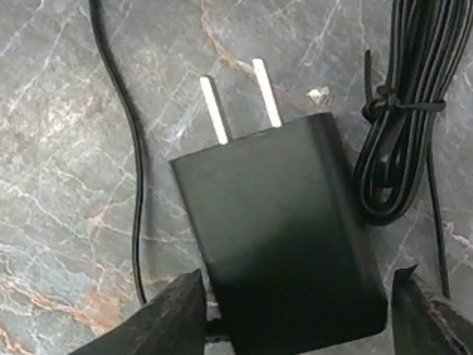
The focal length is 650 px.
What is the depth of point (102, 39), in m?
0.156
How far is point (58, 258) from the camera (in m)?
0.161
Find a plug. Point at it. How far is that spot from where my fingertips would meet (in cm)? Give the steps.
Where the fingertips would meet: pixel (298, 286), depth ≈ 15.0 cm
Plug: pixel (267, 190), depth ≈ 13.6 cm
Ahead = object depth - fingertip depth = 13.6 - 15.0 = -1.4 cm
Right of the fingertips ≈ -0.6 cm
Down from the fingertips ≈ -2.2 cm
Straight-line distance = sqrt(ahead^2 + right^2 + down^2) = sqrt((-1.4)^2 + (-0.6)^2 + (-2.2)^2) = 2.7 cm
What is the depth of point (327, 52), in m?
0.159
